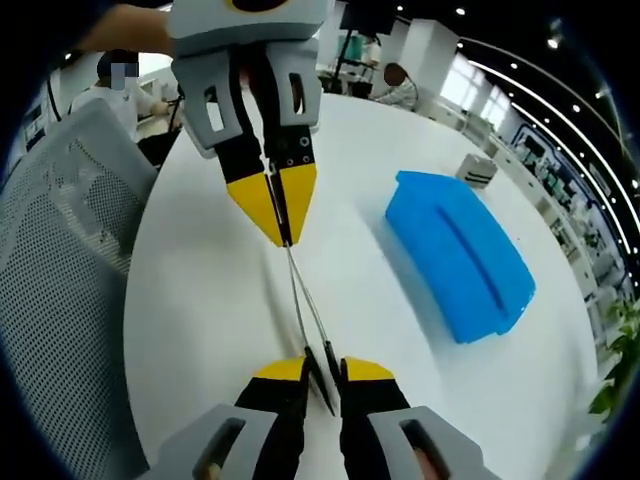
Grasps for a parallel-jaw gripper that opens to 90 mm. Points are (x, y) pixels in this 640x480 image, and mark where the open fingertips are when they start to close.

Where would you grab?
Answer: [[283, 289], [319, 280]]

